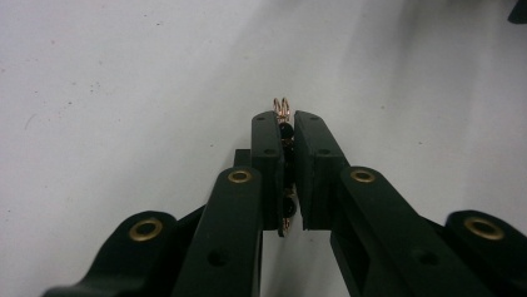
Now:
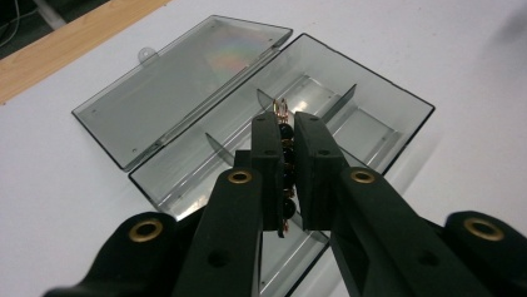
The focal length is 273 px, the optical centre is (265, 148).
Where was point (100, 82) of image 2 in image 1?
out of view
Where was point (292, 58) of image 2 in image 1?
out of view
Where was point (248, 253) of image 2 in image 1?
on the gripper
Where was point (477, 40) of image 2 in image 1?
[240, 20]
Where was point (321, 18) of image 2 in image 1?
out of view
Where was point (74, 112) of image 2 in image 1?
out of view
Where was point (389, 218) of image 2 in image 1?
on the gripper
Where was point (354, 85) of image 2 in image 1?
out of view
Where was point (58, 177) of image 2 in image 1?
out of view
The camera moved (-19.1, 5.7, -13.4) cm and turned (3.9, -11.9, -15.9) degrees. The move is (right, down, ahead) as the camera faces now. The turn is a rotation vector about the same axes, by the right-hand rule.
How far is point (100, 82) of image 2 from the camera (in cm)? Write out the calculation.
Match in image 1: out of view, so can't triangulate
Depth by eye ≈ 27.9 cm
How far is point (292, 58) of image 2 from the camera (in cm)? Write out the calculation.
Match in image 1: out of view, so can't triangulate
Depth by eye ≈ 24.9 cm
